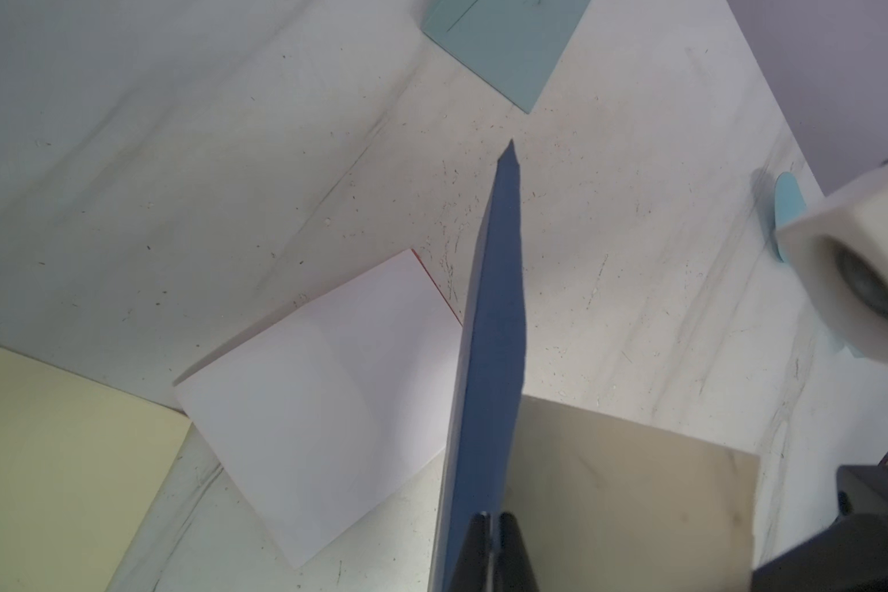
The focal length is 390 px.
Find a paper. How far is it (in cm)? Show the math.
Position in the image: (318, 412)
Edges: (288, 315), (402, 483)
Apparent span = √((402 − 288)² + (483 − 315)²) = 203 px
Physical span ≈ 12.9 cm
Depth = focal length × physical span / apparent span = 390 × 12.9 / 203 = 24.8 cm
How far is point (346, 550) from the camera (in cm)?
24.5
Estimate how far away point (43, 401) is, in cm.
21.0
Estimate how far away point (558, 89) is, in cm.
36.6
